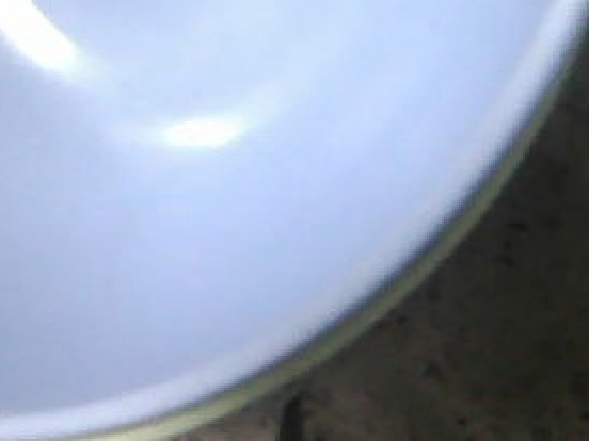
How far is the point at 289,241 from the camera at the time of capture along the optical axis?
0.110m

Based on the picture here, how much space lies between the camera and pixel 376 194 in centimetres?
10.5

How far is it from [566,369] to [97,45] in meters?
0.079

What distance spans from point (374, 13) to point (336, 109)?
0.045ft

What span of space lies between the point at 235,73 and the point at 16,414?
61mm

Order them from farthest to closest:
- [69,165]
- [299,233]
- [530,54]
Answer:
[69,165] > [299,233] > [530,54]

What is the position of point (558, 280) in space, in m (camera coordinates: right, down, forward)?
(0.037, 0.008, 0.148)

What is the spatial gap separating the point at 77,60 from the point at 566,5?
0.082 m

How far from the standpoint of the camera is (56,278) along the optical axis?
119mm

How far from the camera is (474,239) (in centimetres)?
15.1

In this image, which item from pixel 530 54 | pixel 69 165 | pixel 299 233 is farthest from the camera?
pixel 69 165

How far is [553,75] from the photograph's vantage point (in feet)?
0.270

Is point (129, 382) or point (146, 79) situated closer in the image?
point (129, 382)

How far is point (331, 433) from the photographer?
0.148 m

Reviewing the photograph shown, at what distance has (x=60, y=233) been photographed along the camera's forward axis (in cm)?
12.6

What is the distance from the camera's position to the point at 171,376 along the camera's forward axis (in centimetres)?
9.4

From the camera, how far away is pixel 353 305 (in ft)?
0.287

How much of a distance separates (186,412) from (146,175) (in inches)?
1.87

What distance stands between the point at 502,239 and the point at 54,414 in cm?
7.7

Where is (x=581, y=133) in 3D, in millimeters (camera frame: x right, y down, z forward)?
(41, -13, 152)

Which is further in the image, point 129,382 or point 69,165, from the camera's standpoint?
point 69,165

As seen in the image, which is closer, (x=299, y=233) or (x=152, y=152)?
(x=299, y=233)

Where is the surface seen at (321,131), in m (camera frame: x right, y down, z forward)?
(0.003, -0.011, 0.127)
